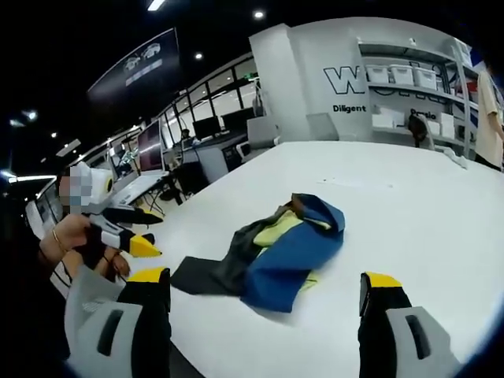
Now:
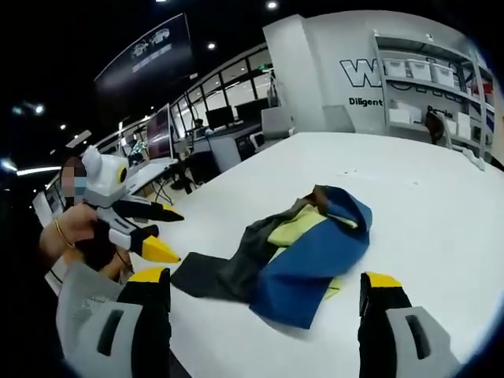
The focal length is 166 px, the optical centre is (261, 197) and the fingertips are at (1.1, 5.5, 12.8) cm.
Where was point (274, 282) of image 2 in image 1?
[260, 276]
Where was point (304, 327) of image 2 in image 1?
[286, 311]
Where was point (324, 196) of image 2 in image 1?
[300, 203]
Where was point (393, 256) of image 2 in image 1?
[366, 252]
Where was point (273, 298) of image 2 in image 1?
[260, 289]
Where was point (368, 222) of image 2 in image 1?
[341, 224]
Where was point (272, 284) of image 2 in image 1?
[258, 278]
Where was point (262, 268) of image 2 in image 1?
[249, 265]
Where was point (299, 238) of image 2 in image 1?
[279, 238]
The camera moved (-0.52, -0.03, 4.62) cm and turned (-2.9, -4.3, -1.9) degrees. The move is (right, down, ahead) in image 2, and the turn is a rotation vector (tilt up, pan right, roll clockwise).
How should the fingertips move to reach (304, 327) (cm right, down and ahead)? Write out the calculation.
In image 1: (286, 311)
Lens distortion: too large to triangulate
Depth ≈ 13.6 cm
Right of the camera ≈ 4.7 cm
Down from the camera ≈ 14.2 cm
From the fingertips = (right, down, depth) − fingertips = (4.7, 14.2, 13.6) − (1.1, 5.5, 12.8) = (3.6, 8.7, 0.8) cm
Would closing now pinch that exact spot? no
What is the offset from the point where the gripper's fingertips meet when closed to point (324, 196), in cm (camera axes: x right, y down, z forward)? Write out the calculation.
In image 1: (300, 203)
Lens distortion: too large to triangulate
Depth ≈ 26.1 cm
Right of the camera ≈ 10.3 cm
Down from the camera ≈ -0.2 cm
From the fingertips = (right, down, depth) − fingertips = (10.3, -0.2, 26.1) − (1.1, 5.5, 12.8) = (9.2, -5.7, 13.3) cm
Would closing now pinch that exact spot? no
